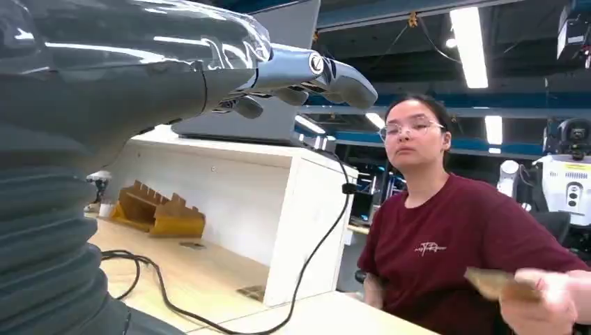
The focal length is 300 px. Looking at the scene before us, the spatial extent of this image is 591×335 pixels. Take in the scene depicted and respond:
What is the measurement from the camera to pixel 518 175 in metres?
1.785
